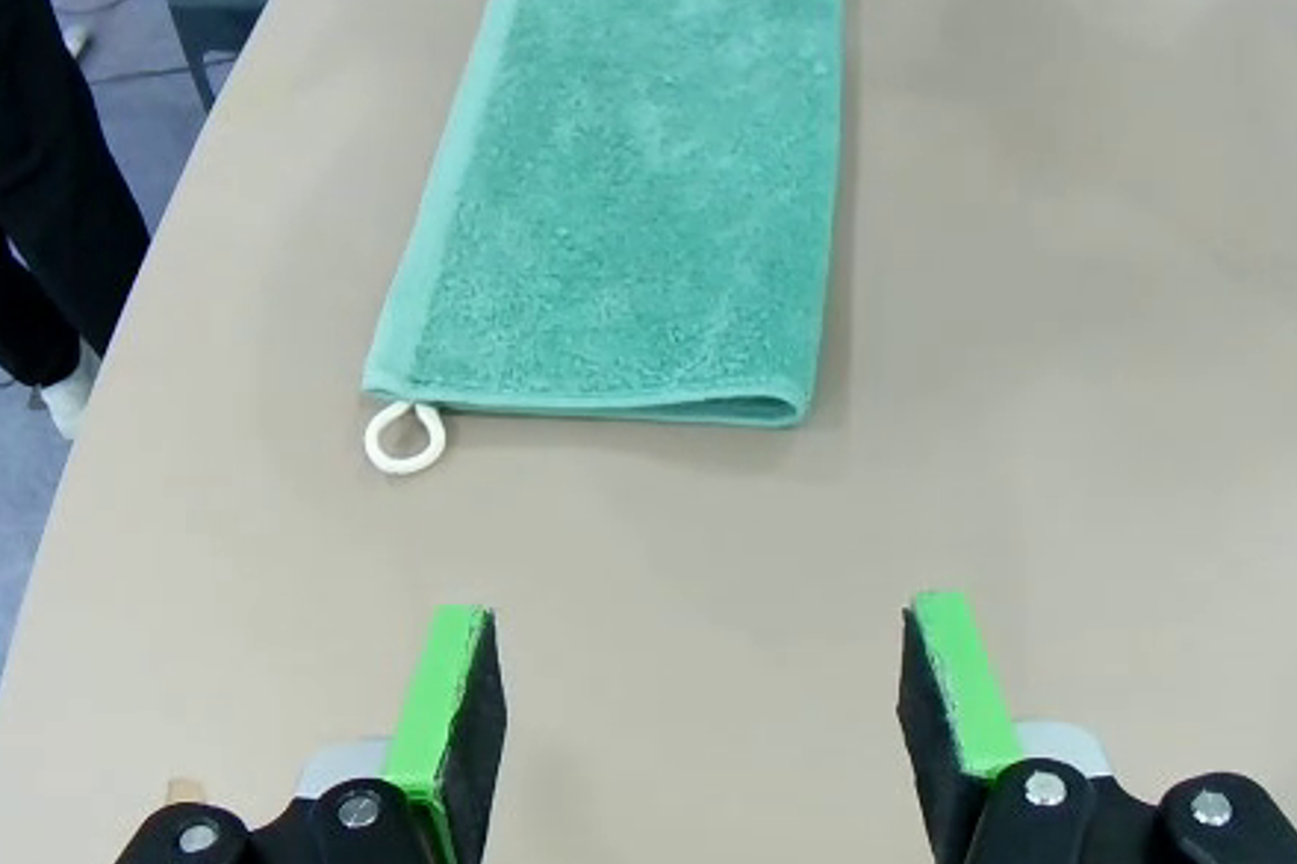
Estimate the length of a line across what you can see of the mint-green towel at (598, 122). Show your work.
Actual size ≈ 17.5 cm
Edges: (453, 109), (837, 144)
Apparent size = √((837 - 453)² + (144 - 109)²) = 386 px
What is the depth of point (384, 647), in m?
0.354
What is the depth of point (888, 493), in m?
0.369
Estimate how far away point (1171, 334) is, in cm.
39.2
